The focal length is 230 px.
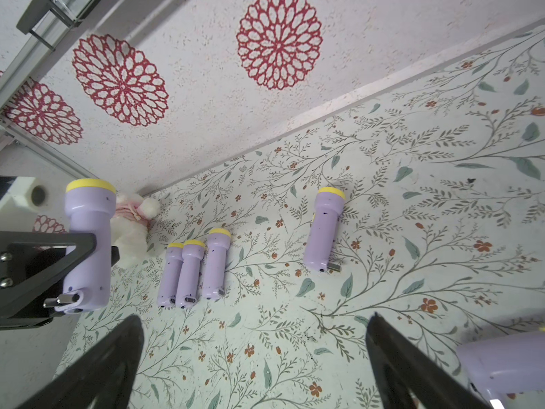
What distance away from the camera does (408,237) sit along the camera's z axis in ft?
1.080

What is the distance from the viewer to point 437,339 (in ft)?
0.869

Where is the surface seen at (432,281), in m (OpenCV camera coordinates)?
(0.191, 0.086, 0.293)

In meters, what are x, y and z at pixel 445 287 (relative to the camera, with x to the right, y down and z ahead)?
(0.200, 0.090, 0.285)

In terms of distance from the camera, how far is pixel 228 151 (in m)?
0.660

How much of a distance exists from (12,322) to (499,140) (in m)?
0.584

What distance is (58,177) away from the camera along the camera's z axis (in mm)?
678

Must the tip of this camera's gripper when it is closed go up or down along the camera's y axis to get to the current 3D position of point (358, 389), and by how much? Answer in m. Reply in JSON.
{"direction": "down", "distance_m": 0.147}

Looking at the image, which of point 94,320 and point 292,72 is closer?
point 292,72

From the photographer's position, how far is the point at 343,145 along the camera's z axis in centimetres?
47.1

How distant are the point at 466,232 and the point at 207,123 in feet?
1.845

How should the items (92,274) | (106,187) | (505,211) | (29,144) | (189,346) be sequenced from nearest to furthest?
(92,274) → (106,187) → (505,211) → (189,346) → (29,144)

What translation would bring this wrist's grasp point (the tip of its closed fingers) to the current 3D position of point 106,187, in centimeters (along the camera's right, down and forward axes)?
(-17.1, -6.6, 13.5)

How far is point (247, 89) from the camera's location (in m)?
0.532

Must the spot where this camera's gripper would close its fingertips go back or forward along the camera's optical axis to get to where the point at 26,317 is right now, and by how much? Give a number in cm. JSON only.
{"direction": "forward", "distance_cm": 8.6}

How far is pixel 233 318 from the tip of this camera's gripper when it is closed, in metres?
0.326

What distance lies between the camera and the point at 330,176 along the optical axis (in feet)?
1.466

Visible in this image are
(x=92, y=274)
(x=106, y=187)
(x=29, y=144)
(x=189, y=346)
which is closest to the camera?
(x=92, y=274)

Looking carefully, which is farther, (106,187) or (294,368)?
(294,368)

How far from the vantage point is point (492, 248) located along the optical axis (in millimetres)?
284

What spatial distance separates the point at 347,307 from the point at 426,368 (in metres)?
0.269

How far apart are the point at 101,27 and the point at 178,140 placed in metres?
0.275

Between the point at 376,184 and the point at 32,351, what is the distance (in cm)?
90.0

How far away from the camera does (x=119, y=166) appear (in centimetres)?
71.4

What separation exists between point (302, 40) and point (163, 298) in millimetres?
559

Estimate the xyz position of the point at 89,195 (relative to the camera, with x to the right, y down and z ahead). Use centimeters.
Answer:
(-18.6, -0.9, 21.7)

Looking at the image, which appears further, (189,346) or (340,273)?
(189,346)
